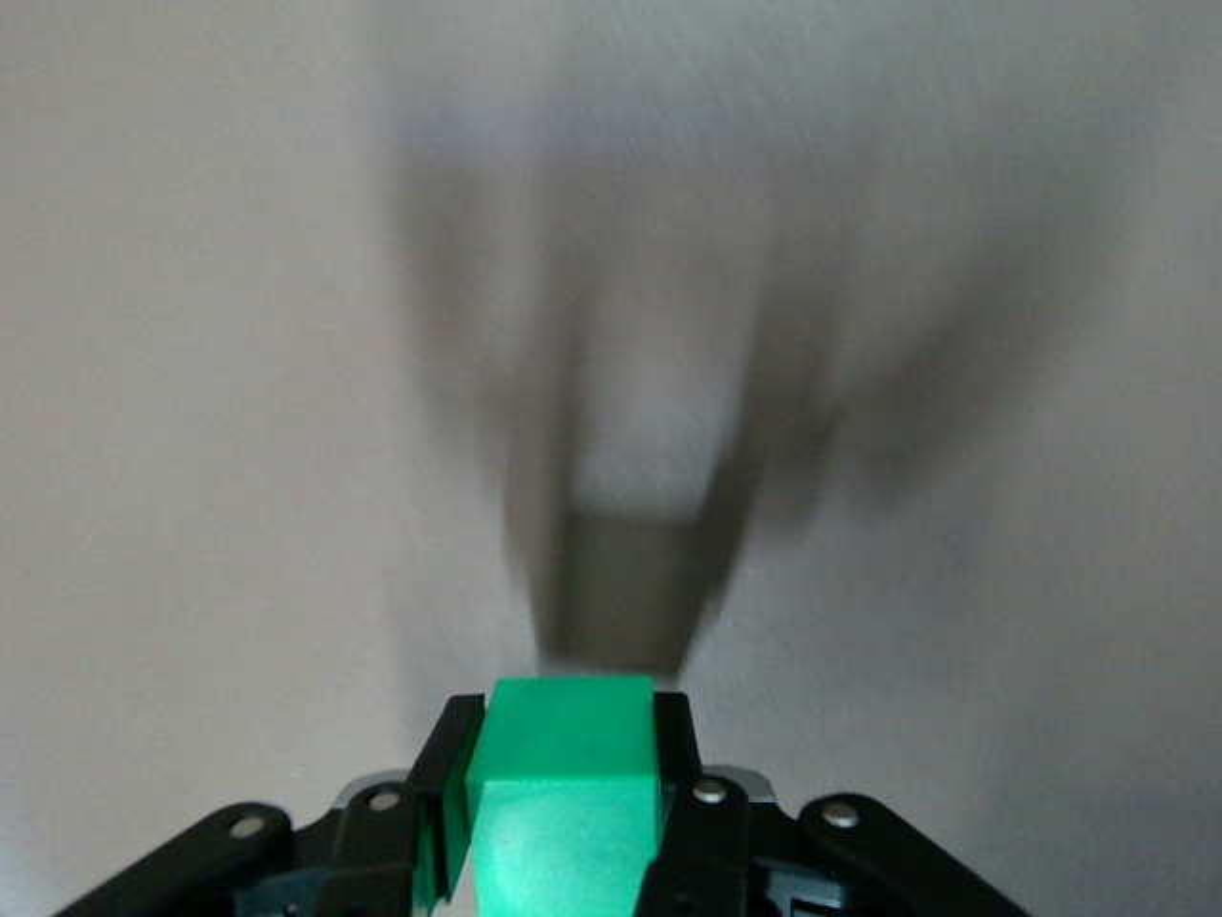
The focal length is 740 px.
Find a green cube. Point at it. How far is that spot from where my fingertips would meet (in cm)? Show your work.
Where the fingertips would meet: pixel (567, 730), depth: about 16.4 cm
Green cube: pixel (562, 778), depth: about 12.5 cm
Forward = object depth - fingertip depth = 12.5 - 16.4 = -3.9 cm
Right of the fingertips: about 0.2 cm
Down from the fingertips: about -0.6 cm
Distance = sqrt(forward^2 + right^2 + down^2) = sqrt((-3.9)^2 + 0.2^2 + (-0.6)^2) = 4.0 cm
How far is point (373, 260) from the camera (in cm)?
15.2
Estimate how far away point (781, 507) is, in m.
0.16
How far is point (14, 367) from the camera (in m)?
0.18
